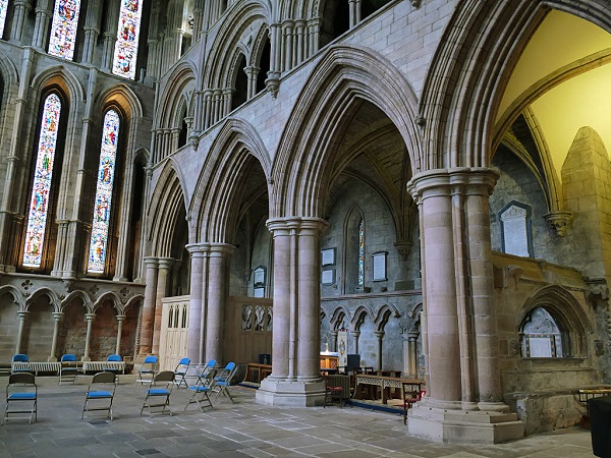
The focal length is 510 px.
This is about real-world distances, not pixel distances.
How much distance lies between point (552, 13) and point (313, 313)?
7100mm

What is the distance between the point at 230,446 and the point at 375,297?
1140 cm

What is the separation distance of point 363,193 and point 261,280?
23.0 ft

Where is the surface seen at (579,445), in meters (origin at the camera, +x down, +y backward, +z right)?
(2.85, -6.74, 3.61)

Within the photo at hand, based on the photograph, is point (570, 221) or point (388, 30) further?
point (570, 221)

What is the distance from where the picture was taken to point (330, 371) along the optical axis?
13.2 m

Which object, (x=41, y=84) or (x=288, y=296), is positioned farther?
(x=41, y=84)

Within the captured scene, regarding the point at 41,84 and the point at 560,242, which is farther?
the point at 41,84

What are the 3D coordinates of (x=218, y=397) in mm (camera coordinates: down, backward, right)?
(3726, -11328, -1925)

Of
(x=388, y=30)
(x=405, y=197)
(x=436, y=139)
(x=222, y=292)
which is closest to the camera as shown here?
(x=436, y=139)

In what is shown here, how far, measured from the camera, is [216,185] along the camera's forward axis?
1531 centimetres

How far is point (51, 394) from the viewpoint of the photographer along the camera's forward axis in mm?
11383

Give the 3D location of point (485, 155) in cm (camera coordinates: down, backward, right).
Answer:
(-116, -806, 283)

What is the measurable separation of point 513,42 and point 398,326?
10.5m

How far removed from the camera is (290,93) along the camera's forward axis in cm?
1225

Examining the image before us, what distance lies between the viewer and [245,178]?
15.1m

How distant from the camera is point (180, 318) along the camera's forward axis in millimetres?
15898

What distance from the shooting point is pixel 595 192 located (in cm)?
1166

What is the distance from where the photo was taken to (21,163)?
17609 millimetres

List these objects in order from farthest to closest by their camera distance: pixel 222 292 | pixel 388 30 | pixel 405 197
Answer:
pixel 405 197
pixel 222 292
pixel 388 30

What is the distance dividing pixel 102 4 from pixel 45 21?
8.69 feet

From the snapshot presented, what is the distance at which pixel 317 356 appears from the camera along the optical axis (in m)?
10.8

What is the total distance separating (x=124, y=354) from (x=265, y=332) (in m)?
6.72
